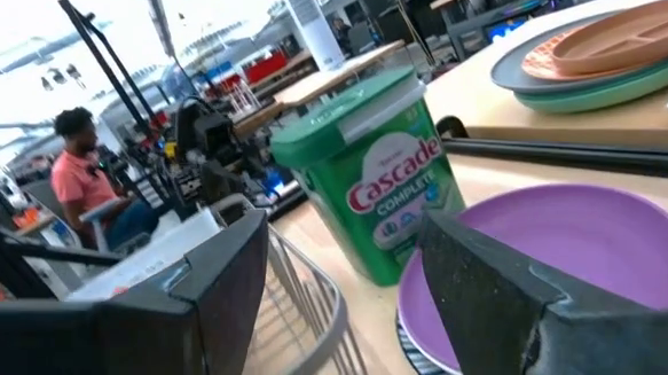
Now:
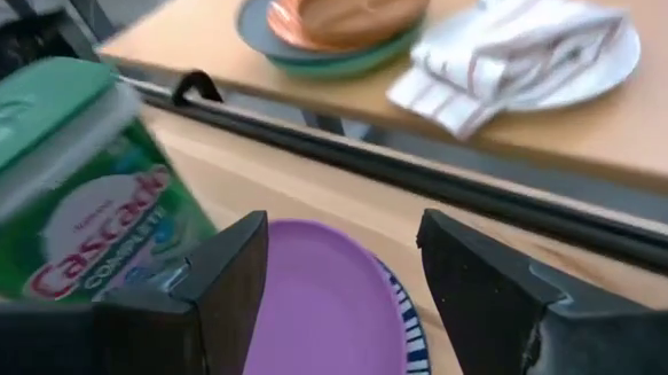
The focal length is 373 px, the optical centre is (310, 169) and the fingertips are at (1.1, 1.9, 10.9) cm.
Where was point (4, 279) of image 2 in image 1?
[333, 185]
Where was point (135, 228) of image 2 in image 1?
[413, 180]
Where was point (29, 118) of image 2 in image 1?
[371, 84]
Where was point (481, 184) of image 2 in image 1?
out of view
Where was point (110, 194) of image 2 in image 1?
[402, 146]
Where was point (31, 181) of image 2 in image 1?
[366, 121]
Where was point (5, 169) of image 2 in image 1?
[356, 109]
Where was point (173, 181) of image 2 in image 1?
[442, 154]
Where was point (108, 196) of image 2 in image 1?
[401, 147]
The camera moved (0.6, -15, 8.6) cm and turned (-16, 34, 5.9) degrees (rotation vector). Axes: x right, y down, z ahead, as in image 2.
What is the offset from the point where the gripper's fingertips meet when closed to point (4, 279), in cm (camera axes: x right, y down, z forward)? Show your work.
Same point in image 1: (333, 185)
Lens distortion: small
Without the rotation = (333, 185) rotated by (16, -34, -5.9) degrees = (82, 80)
Disparity in y = 80 - 279 = -199 px
Pixels from centre = 80 - 169 = -89 px
Depth = (focal length * move down - pixels from centre * move ahead) / disparity = (373 * (-15) - (-89) * 8.6) / (-199) = (-5595 - (-765.4)) / (-199) = -4829.6 / (-199) = 24.3 cm
Right of the camera ≈ -20.2 cm
Down from the camera ≈ 7.3 cm
From the fingertips = (right, down, depth) - fingertips = (-20.2, 7.3, 24.3) - (1.1, 1.9, 10.9) = (-21.3, 5.4, 13.4) cm
Between the fingers? no
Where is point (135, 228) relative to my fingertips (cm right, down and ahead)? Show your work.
Same point in image 1: (413, 180)
Lens distortion: small
Without the rotation = (413, 180) rotated by (16, -34, -5.9) degrees = (178, 71)
Disparity in y = 71 - 228 = -157 px
Pixels from centre = 71 - 169 = -98 px
Depth = (focal length * move down - pixels from centre * move ahead) / disparity = (373 * (-15) - (-98) * 8.6) / (-157) = (-5595 - (-842.8)) / (-157) = -4752.2 / (-157) = 30.3 cm
Right of the camera = (x - centre x) * depth / focal length = (135 - 310) * 30.3 / 373 = -14.2 cm
Down from the camera = (y - centre y) * depth / focal length = (228 - 169) * 30.3 / 373 = 4.8 cm
From the fingertips = (right, down, depth) - fingertips = (-14.2, 4.8, 30.3) - (1.1, 1.9, 10.9) = (-15.3, 2.9, 19.4) cm
Between the fingers? no
